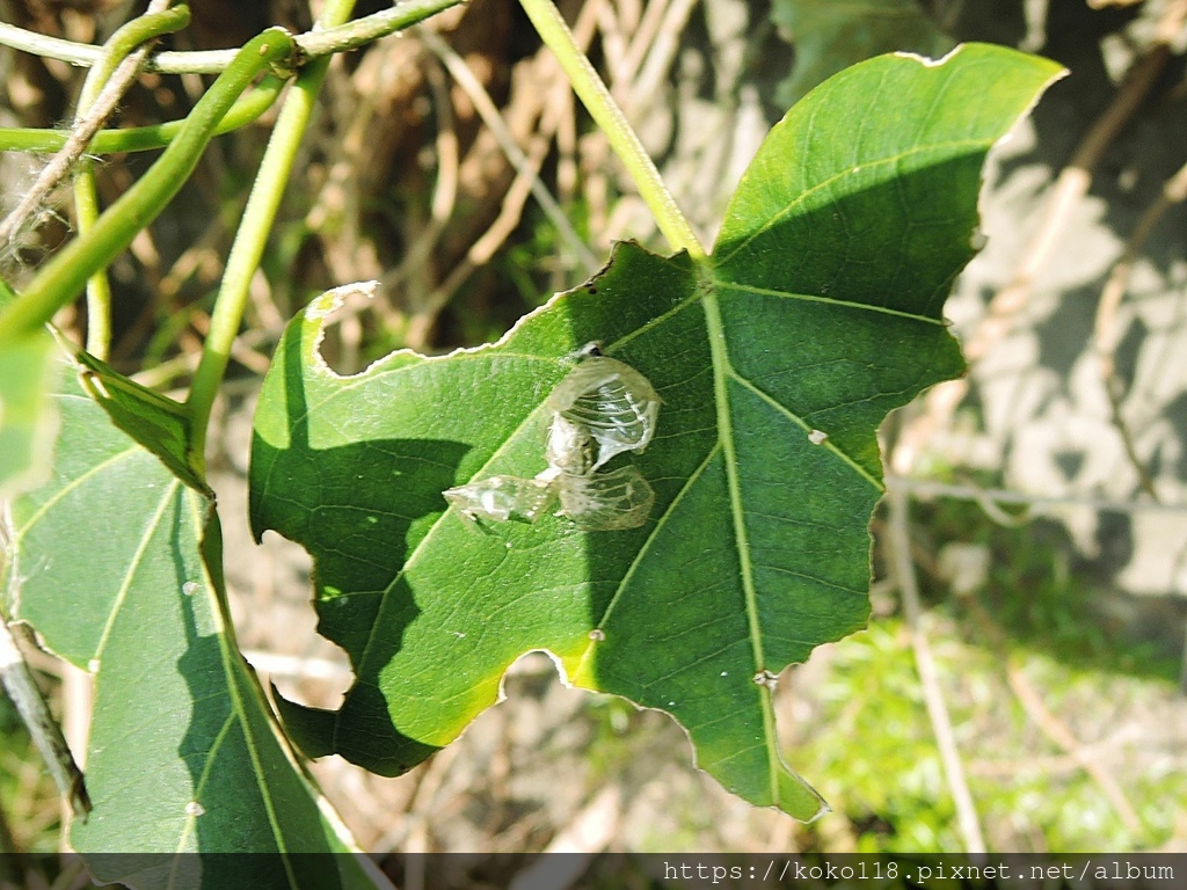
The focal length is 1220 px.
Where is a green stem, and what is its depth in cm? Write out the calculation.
Pixel: (100, 277)
Edge pixels: (84, 158), (102, 357)
Apparent size = √((102 − 84)² + (357 − 158)²) = 200 px
Physical size ≈ 1.8 cm
Depth = focal length × physical size ÷ apparent size = 1220 × 1.8 ÷ 200 = 11.0 cm
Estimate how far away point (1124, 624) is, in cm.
24.9
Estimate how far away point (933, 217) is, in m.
0.100
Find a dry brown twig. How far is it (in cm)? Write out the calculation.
Pixel: (932, 677)
Edge pixels: (889, 491), (971, 851)
Apparent size = √((971 − 889)² + (851 − 491)²) = 369 px
Physical size ≈ 6.3 cm
Depth = focal length × physical size ÷ apparent size = 1220 × 6.3 ÷ 369 = 20.8 cm
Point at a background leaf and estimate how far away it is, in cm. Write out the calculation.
Pixel: (707, 460)
Edge pixels: (298, 734), (1057, 68)
Apparent size = √((1057 − 298)² + (734 − 68)²) = 1010 px
Physical size ≈ 9.1 cm
Depth = focal length × physical size ÷ apparent size = 1220 × 9.1 ÷ 1010 = 11.0 cm
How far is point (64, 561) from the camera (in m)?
0.116
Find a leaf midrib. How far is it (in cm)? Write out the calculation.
Pixel: (738, 517)
Edge pixels: (705, 276), (777, 802)
Apparent size = √((777 − 705)² + (802 − 276)²) = 531 px
Physical size ≈ 4.9 cm
Depth = focal length × physical size ÷ apparent size = 1220 × 4.9 ÷ 531 = 11.3 cm
